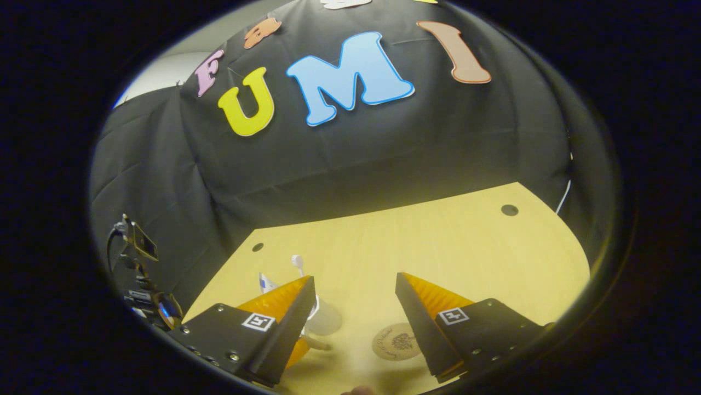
> How far away does the cup located at 324,319 sit from the point where this was shot? [m]
0.206 meters
> Could you tell me how far apart point 221,213 and point 325,209 really are? [m]
0.640 meters
> Compute the depth of point 221,213 in camera coordinates. [m]
0.797 meters
> Give me the direct distance from point 252,261 to the cup located at 324,319. [m]
0.432 meters
> Check whether point 460,307 lies at a greater depth than point 348,106.
No
> Please give distance of point 460,307 from point 271,269. [m]
0.513 meters
